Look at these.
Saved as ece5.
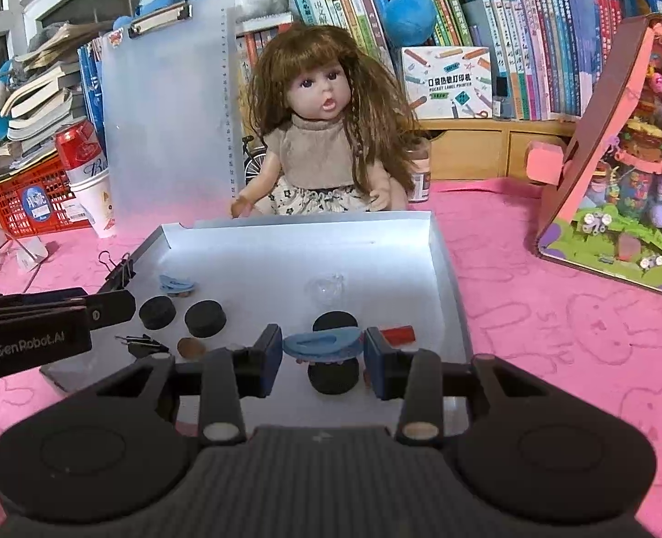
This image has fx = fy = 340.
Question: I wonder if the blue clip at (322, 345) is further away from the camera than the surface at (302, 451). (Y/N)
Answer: Y

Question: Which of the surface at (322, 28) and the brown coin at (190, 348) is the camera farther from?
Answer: The surface at (322, 28), I'd say.

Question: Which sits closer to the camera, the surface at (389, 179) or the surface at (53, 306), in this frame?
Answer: It's the surface at (53, 306).

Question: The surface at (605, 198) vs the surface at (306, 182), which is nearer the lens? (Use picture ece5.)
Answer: The surface at (605, 198) is closer to the camera.

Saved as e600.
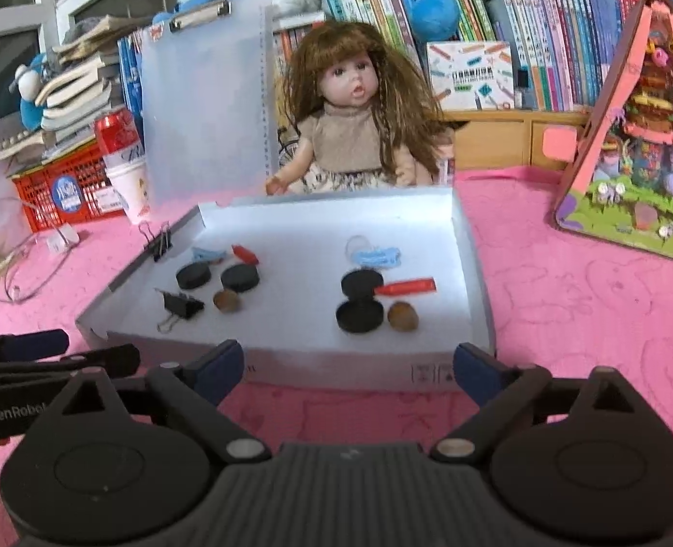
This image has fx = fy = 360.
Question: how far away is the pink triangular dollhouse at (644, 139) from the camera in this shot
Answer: That's 22.5 cm.

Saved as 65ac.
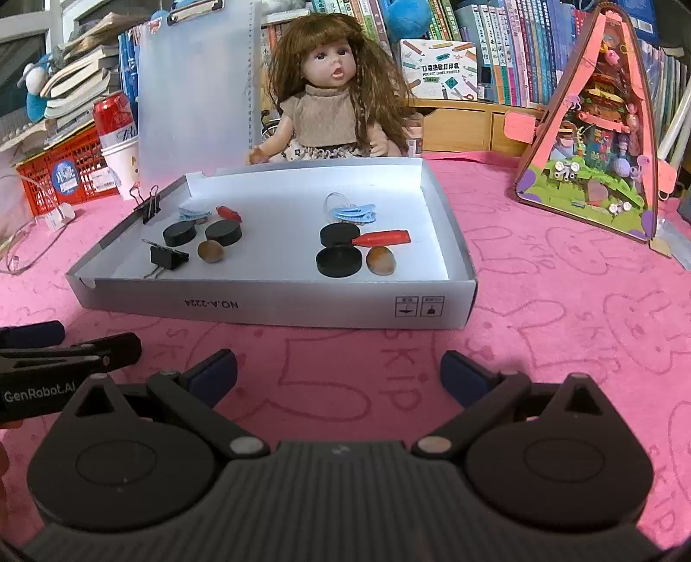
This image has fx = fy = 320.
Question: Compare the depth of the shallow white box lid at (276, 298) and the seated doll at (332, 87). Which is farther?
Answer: I think the seated doll.

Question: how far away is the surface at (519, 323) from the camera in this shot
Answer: About 18.0 cm.

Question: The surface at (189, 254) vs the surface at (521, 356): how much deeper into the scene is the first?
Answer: It's 10.7 cm farther away.

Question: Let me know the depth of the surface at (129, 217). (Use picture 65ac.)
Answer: Close to 27.9 cm.

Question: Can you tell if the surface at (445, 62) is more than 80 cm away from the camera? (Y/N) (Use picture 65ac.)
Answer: N

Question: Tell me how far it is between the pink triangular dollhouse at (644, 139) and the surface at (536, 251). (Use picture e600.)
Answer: I get 16.0 cm.

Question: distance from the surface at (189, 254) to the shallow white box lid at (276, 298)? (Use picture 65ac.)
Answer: Close to 13.7 cm.

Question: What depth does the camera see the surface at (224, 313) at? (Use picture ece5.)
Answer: Roughly 27.0 cm.

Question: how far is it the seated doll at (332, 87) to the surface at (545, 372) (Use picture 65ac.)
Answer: roughly 38.0 cm

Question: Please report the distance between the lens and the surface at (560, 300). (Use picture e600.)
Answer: I'd say 23.8 cm.

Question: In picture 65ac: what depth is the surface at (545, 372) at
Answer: It's roughly 14.7 cm from the lens.

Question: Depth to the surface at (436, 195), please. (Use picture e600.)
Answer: Roughly 35.7 cm.

